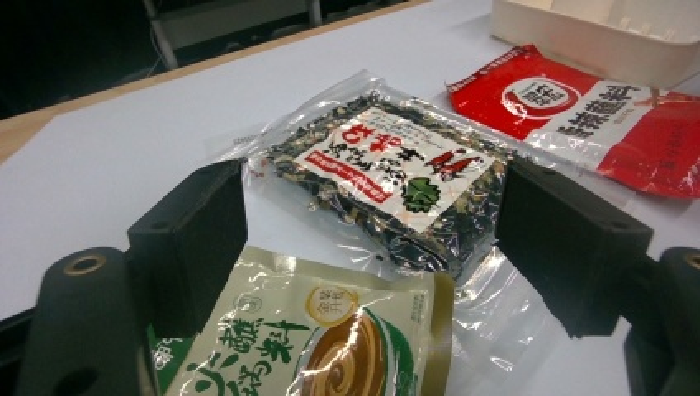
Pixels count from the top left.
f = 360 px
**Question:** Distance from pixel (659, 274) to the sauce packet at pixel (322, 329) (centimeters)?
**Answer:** roughly 14.5 cm

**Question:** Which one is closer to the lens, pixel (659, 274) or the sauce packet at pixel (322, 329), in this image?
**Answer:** Pixel (659, 274) is in front.

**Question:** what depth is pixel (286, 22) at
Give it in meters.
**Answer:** Its depth is about 2.126 m.

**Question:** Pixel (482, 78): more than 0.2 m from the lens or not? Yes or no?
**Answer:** yes

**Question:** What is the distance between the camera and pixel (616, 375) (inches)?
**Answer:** Estimated at 6.9 in.

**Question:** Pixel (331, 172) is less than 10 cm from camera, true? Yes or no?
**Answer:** no

